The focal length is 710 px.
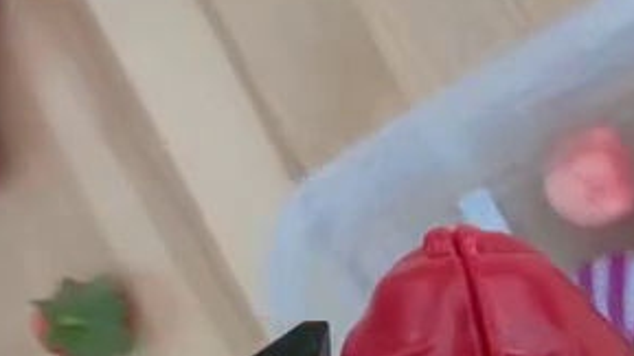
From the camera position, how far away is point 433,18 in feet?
0.77

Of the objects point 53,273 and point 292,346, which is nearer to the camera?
point 292,346

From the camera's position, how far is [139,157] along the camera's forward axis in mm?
294

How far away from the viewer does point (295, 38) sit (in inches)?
10.18

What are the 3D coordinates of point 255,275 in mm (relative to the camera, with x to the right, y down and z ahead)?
(-23, 38, 276)

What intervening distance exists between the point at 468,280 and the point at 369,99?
0.562ft

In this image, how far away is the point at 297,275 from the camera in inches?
10.51

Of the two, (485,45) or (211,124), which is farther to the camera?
(211,124)

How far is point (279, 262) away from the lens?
0.27m

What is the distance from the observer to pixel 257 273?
27.5cm

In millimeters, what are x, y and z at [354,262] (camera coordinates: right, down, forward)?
(14, 31, 257)

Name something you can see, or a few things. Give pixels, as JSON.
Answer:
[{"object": "tub", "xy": [365, 205]}]

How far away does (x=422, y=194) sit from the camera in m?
0.24

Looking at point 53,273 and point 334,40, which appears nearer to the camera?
point 334,40

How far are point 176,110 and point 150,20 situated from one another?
0.116 feet

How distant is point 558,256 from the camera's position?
0.732ft

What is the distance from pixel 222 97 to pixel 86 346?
10.8 cm

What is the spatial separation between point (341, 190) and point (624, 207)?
8.7 centimetres
